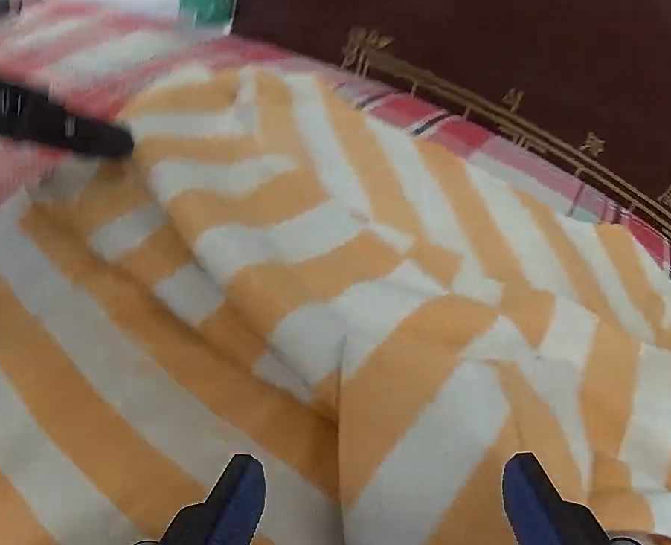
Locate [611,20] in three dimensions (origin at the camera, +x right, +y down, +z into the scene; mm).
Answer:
(194, -199, 261)

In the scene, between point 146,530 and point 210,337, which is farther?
point 210,337

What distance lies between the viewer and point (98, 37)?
49.0cm

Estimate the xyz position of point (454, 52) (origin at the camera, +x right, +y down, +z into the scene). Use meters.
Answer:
(0.091, -0.182, 0.336)

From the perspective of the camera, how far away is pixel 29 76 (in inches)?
16.58

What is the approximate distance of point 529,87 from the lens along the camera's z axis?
1.065 feet

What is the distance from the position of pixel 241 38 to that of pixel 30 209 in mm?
285

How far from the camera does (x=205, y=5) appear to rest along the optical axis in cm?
42.0

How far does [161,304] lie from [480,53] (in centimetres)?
30.3

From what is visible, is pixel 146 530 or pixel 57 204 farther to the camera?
pixel 57 204

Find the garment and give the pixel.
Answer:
(249, 282)

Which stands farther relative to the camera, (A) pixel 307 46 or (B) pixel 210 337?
(A) pixel 307 46

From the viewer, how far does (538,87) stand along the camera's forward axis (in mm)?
321

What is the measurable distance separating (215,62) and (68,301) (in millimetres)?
287

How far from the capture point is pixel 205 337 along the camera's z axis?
163 millimetres

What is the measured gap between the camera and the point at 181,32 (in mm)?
463

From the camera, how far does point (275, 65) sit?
1.241ft

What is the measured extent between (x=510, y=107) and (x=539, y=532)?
33.9 cm
